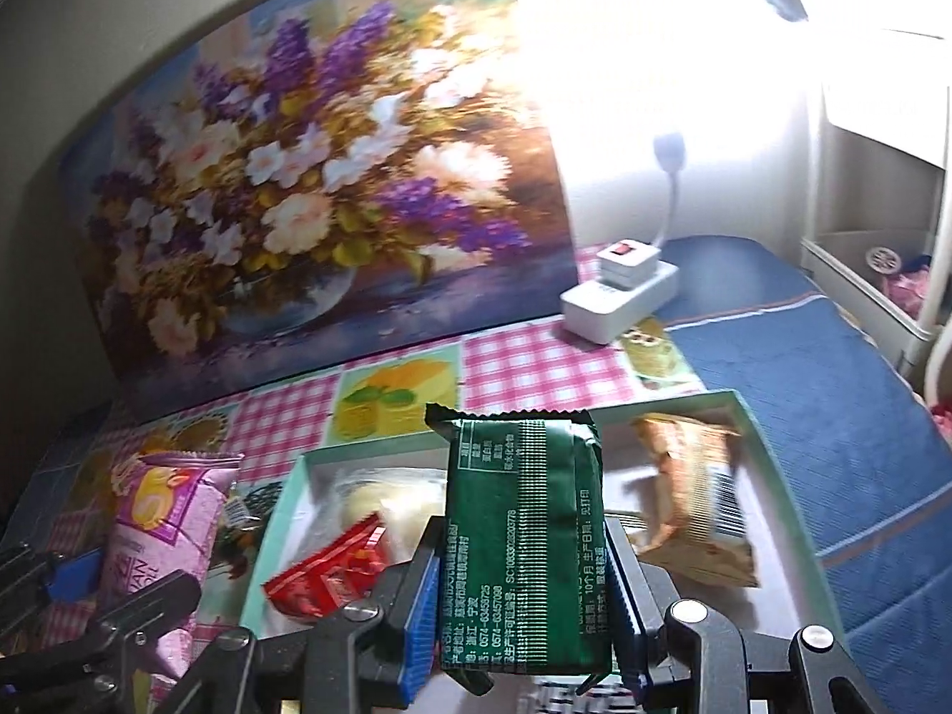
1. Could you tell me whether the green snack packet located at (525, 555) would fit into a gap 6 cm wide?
yes
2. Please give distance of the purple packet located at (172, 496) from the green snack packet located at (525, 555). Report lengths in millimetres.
roughly 148 mm
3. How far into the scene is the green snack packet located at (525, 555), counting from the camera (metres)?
0.103 m from the camera.
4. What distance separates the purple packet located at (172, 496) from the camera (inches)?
The purple packet located at (172, 496) sits about 5.4 in away.
